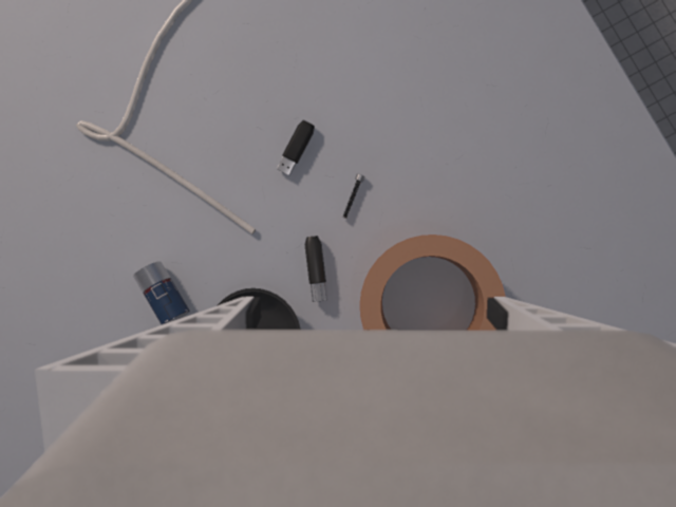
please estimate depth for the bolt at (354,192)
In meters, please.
It's about 0.451 m away.
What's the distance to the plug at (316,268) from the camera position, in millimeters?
The plug at (316,268) sits about 444 mm away.
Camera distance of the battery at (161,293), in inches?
Close to 17.6 in.
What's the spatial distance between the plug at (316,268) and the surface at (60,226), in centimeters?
They're about 23.8 cm apart.
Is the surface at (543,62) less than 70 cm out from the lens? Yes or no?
Yes
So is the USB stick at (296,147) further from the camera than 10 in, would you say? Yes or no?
Yes
